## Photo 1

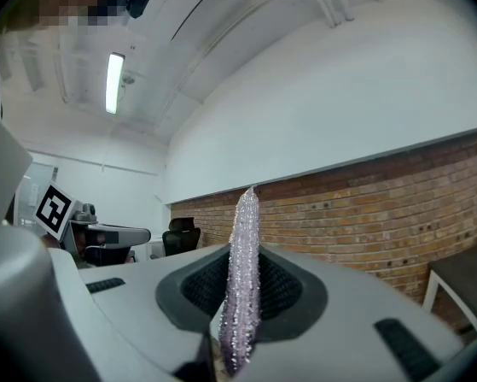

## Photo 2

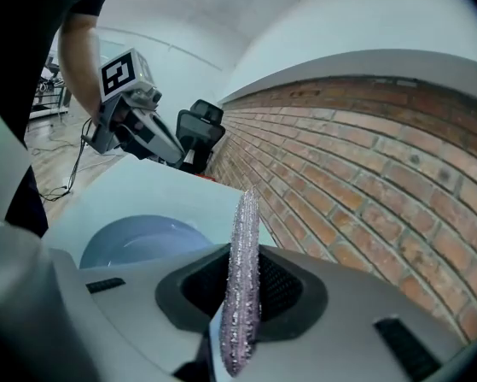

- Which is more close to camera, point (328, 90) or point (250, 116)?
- point (328, 90)
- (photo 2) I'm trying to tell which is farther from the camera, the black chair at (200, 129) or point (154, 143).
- the black chair at (200, 129)
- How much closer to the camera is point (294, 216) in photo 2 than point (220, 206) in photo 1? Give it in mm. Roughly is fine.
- 1099 mm
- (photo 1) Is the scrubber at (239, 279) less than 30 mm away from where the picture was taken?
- no
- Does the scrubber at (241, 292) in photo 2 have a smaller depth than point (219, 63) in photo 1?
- yes
